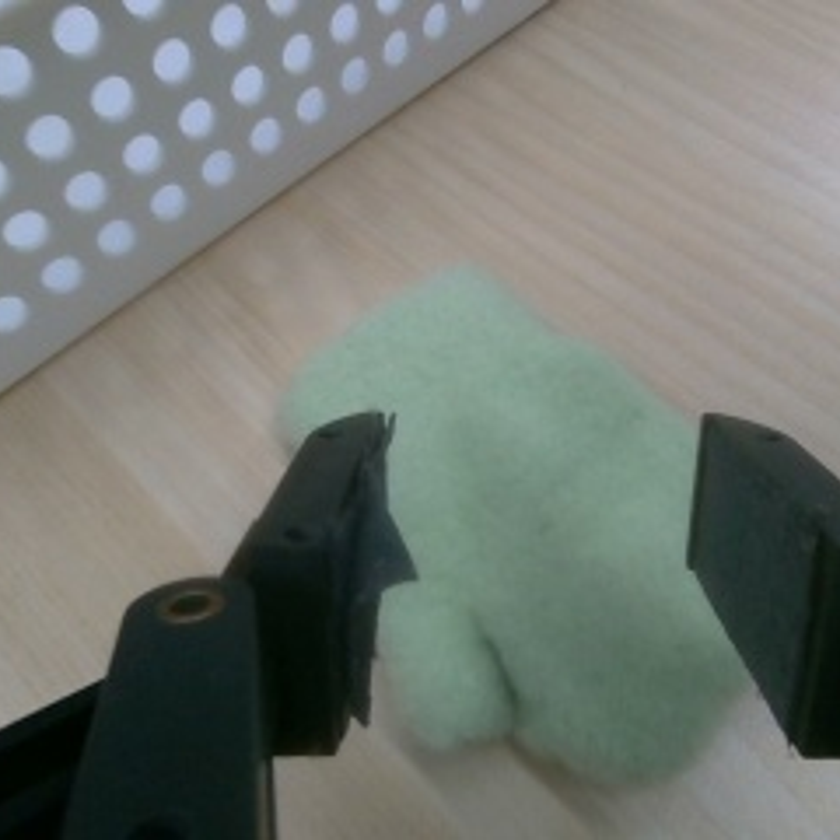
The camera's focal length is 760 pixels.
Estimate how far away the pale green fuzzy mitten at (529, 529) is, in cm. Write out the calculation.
Real span ≈ 12.1 cm
Endpoints: (426, 285), (634, 778)
Span in pixels = √((634 - 426)² + (778 - 285)²) = 535 px
Depth = focal length · real span / span in pixels = 760 · 12.1 / 535 = 17.2 cm
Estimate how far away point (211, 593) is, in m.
0.068
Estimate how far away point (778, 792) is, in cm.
14.0
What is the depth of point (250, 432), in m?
0.179
